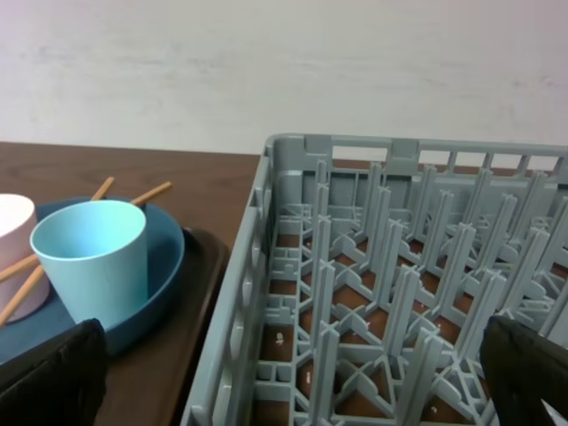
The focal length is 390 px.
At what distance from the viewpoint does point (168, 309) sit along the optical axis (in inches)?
12.74

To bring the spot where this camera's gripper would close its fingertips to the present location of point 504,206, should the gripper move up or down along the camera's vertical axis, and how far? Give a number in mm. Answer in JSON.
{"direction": "up", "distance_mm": 40}

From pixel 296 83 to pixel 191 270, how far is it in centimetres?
32.4

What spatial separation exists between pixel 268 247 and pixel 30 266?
7.14 inches

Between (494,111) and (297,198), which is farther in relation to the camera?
(494,111)

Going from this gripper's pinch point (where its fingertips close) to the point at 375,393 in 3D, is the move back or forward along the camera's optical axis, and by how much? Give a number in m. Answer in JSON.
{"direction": "forward", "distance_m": 0.152}

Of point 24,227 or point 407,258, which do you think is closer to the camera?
point 24,227

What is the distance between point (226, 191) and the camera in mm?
512

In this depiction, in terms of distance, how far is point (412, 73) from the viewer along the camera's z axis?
21.06 inches

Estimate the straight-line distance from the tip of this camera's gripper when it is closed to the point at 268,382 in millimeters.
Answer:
175

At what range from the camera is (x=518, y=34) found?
1.639 feet

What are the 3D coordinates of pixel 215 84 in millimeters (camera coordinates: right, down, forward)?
(-101, -190, 567)

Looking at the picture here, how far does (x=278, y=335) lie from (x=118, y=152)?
454 millimetres

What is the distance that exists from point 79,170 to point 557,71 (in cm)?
68.5

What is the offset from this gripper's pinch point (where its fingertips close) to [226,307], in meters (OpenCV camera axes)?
(-0.029, 0.014, 0.102)

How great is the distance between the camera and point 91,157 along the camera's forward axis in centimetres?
59.7

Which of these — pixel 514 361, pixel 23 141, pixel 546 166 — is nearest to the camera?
pixel 514 361

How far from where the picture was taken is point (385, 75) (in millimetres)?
539

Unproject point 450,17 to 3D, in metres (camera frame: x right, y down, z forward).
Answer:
(0.217, -0.256, 0.496)

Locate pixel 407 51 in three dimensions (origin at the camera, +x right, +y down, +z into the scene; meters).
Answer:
(0.169, -0.221, 0.521)

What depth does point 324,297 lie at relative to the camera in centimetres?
25.0

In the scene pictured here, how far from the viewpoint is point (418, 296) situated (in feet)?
1.102

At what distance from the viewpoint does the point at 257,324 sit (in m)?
0.272

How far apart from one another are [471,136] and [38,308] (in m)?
0.581

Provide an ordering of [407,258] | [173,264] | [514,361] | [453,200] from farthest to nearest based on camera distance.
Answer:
[453,200] → [407,258] → [173,264] → [514,361]

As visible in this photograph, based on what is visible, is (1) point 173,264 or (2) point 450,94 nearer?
(1) point 173,264

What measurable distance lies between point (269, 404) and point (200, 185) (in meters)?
0.336
